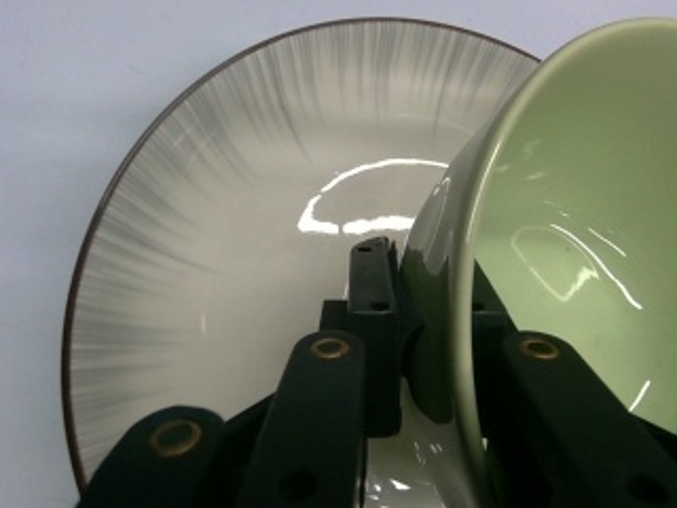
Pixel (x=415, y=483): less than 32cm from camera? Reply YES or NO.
YES
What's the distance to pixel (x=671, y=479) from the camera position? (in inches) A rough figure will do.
2in
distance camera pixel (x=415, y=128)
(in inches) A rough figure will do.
6in
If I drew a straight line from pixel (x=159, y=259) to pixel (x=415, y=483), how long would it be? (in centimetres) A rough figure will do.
10cm
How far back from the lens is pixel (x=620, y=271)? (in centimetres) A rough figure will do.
16cm
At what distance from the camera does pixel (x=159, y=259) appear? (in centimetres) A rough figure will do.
12cm
